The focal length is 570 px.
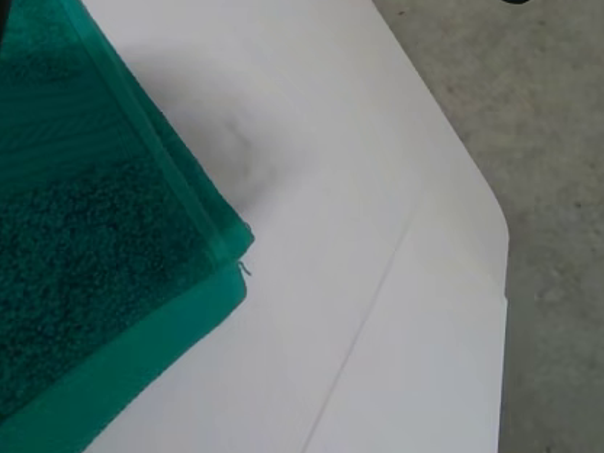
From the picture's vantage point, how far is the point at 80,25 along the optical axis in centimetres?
20.7

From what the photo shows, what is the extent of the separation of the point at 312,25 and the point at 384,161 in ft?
0.374

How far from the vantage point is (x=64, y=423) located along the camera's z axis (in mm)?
146

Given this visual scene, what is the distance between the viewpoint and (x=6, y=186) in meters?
0.156

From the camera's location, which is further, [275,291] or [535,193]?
[535,193]

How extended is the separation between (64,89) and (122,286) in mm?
72

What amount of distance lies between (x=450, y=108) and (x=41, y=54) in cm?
50.7

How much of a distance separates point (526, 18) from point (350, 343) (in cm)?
42.8

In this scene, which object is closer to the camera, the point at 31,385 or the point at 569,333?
the point at 31,385

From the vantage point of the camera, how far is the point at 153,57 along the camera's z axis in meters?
0.245

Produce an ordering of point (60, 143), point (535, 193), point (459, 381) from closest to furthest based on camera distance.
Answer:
point (60, 143) < point (459, 381) < point (535, 193)

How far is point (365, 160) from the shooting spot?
15.11 inches

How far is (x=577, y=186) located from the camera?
0.615 m

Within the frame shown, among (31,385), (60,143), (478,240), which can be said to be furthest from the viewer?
(478,240)

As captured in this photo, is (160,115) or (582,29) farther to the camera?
(582,29)

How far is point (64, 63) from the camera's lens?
0.193 meters

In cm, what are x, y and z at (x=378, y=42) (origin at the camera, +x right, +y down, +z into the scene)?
(7.3, -17.6, 54.2)

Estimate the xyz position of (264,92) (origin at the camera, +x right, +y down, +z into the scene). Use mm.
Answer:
(-21, -75, 312)

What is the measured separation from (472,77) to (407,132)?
0.164 meters

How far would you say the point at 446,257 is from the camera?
430 mm

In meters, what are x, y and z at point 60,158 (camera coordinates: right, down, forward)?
(-0.077, -0.021, 0.175)

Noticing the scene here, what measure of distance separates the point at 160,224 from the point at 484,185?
49.7cm

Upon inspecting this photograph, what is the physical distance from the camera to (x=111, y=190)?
7.32 inches
